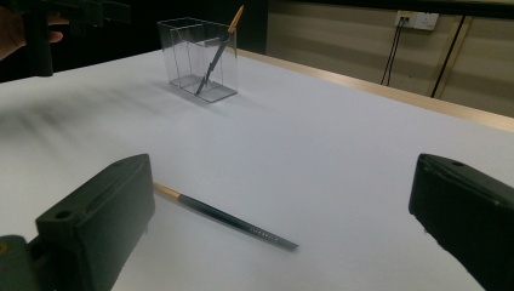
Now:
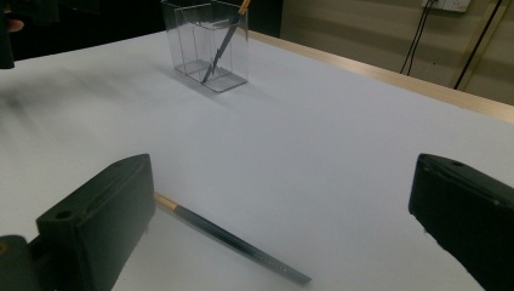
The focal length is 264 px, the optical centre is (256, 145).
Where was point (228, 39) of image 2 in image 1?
[219, 55]
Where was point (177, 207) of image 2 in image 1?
[180, 196]
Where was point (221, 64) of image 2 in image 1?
[212, 78]
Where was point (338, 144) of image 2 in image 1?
[319, 142]
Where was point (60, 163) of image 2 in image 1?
[71, 165]
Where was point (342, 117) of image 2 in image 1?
[322, 119]
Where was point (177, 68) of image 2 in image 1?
[172, 82]
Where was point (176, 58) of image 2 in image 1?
[171, 74]
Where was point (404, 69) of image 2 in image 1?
[383, 81]
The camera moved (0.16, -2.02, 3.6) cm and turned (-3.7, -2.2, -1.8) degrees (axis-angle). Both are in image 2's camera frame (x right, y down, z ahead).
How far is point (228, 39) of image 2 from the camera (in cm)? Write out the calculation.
Match in image 1: (219, 55)
Lens distortion: small
Corrected for the turn = (219, 55) rotated by (3.7, 2.2, 1.8) degrees = (232, 35)
Shift in x = 232 - 228 = 4 px, too small to triangulate
Estimated depth ≈ 33.4 cm
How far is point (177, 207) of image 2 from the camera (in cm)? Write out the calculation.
Match in image 1: (180, 196)
Lens distortion: small
Corrected for the turn = (180, 196) rotated by (3.7, 2.2, 1.8) degrees = (190, 176)
Shift in y = 176 - 207 = -31 px
Pixels from centre = 176 - 145 = 31 px
Depth = (focal length * move down - pixels from centre * move ahead) / shift = (264 * (-2.02) - 31 * 3.6) / (-31) = (-533.28 - 111.6) / (-31) = -644.88 / (-31) = 20.8 cm
